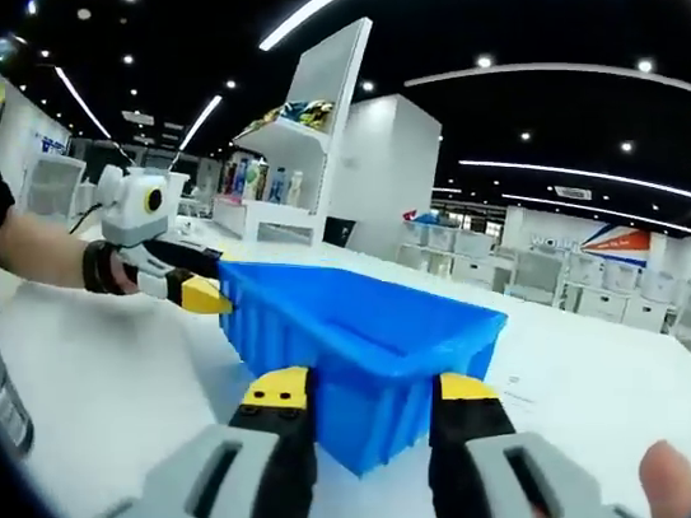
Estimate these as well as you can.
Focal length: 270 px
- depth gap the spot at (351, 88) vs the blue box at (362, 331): 0.882m.
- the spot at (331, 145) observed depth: 1.192m.
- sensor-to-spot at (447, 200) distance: 5.346m.
